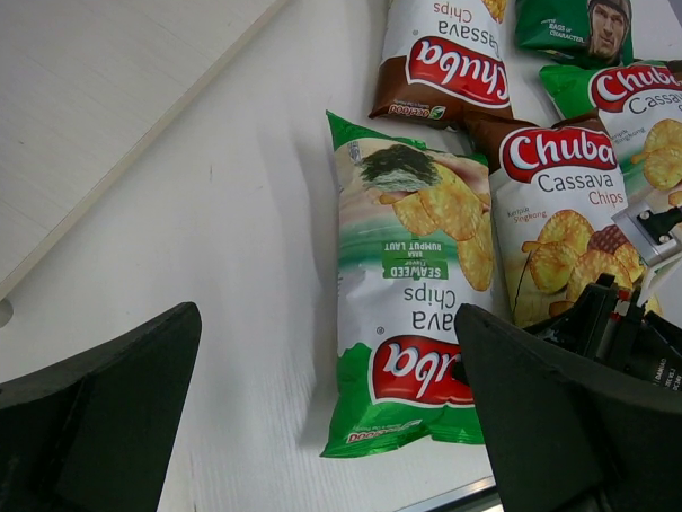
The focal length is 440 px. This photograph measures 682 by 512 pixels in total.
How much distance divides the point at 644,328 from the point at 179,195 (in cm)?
36.7

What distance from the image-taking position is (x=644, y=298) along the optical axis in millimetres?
288

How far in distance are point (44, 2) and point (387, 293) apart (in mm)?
347

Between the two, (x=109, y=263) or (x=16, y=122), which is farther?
(x=109, y=263)

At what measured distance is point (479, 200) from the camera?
38.8 cm

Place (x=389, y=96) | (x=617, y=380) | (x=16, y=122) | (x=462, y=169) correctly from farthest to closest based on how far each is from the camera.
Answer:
1. (x=389, y=96)
2. (x=462, y=169)
3. (x=16, y=122)
4. (x=617, y=380)

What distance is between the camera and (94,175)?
30.4 cm

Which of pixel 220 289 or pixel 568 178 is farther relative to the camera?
pixel 568 178

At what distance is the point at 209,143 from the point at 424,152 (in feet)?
0.645

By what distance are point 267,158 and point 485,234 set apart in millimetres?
212

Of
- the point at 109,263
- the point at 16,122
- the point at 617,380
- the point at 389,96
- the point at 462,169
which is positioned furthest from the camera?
the point at 389,96

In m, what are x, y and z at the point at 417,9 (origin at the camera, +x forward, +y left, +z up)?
(0.442, -0.077, 0.249)

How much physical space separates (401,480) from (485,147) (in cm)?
32.3

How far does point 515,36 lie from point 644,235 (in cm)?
37.9

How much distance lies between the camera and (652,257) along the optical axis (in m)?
0.285

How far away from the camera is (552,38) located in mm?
539

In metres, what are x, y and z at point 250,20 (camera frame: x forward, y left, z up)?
(0.383, 0.079, 0.206)

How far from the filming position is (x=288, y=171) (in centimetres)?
42.0

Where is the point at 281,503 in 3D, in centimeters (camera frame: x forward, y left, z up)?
(33.4, 4.6, -19.0)

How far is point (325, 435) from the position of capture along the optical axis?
35.8cm

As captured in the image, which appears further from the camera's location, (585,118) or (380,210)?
(585,118)

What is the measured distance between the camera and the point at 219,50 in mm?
364

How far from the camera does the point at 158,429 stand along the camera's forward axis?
0.369 feet
